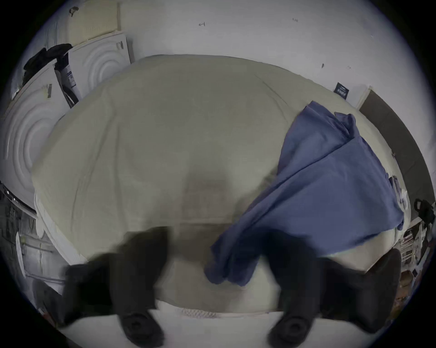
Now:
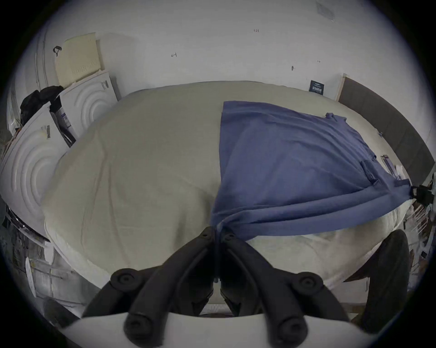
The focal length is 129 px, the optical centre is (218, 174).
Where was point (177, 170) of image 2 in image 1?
[220, 143]
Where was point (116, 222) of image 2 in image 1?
[123, 207]
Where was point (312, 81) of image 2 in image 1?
[338, 84]
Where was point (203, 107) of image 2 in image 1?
[239, 78]
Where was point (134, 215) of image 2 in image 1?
[155, 200]
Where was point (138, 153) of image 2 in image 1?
[160, 113]
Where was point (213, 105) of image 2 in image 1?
[250, 79]
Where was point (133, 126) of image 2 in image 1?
[151, 85]
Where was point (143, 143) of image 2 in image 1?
[167, 103]
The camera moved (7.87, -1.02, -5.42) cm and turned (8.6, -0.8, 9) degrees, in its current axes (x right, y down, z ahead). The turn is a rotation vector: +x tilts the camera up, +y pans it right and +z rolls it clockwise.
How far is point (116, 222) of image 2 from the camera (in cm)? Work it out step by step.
Same point in image 1: (123, 207)
Lens distortion: too large to triangulate
Depth by eye ≈ 17.1 cm
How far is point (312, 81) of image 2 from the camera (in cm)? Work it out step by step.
Same point in image 1: (338, 84)
Lens distortion: too large to triangulate
Depth by eye ≈ 77.0 cm
